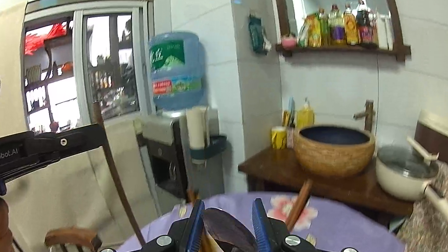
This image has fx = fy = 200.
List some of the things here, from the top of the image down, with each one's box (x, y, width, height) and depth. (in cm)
blue water jug: [149, 32, 56, 79], 80.3 cm
yellow soap bottle: [296, 97, 19, 32], 102.7 cm
brown faucet: [353, 100, 22, 32], 76.1 cm
woven basin: [294, 125, 81, 52], 66.0 cm
yellow cup: [271, 126, 16, 23], 106.2 cm

